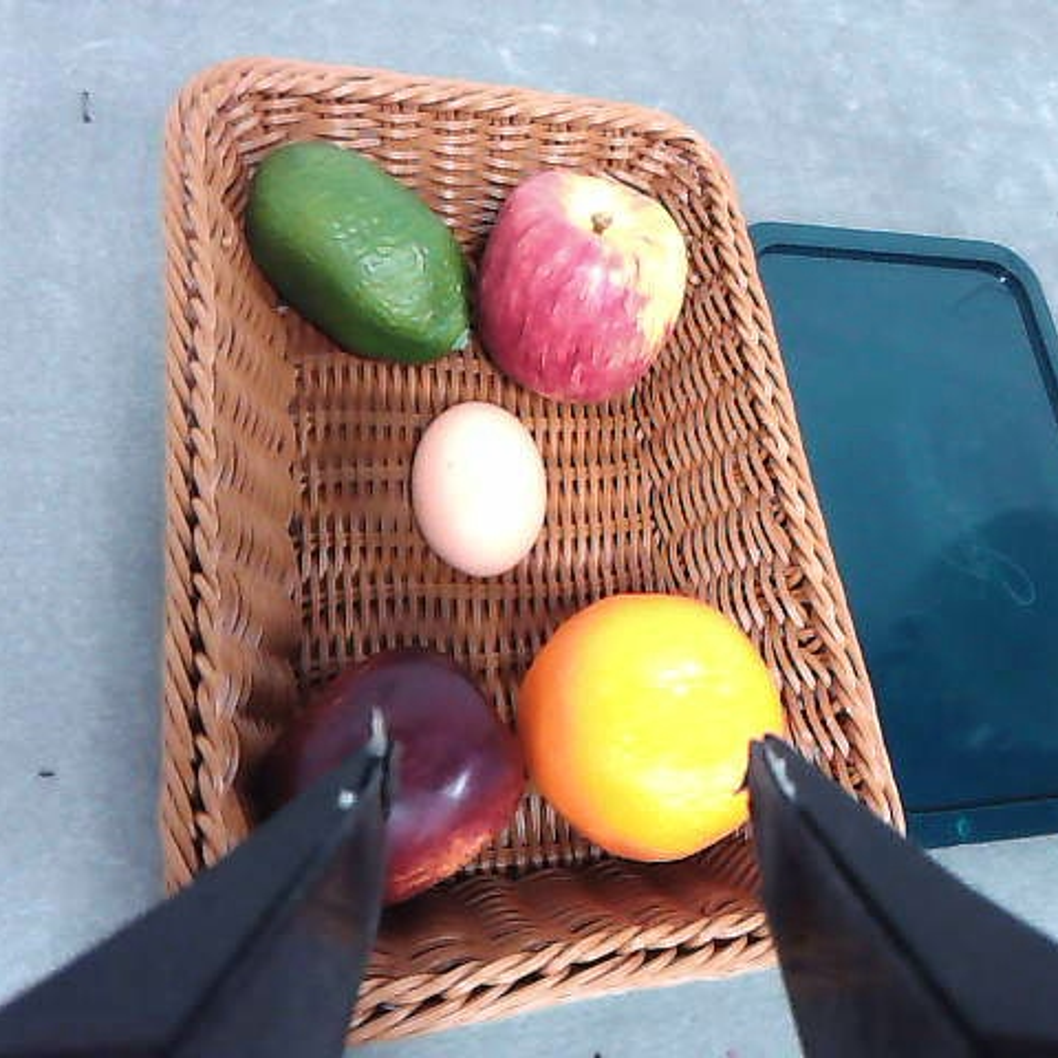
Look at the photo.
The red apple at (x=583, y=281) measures 7 cm across.
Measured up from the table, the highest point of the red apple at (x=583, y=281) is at 8 cm.
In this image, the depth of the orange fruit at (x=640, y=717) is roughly 27 cm.
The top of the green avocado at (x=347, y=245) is 7 cm above the table.
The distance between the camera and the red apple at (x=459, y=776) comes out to 26 cm.
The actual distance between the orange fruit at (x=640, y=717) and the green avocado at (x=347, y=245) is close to 17 cm.
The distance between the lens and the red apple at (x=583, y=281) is 32 cm.
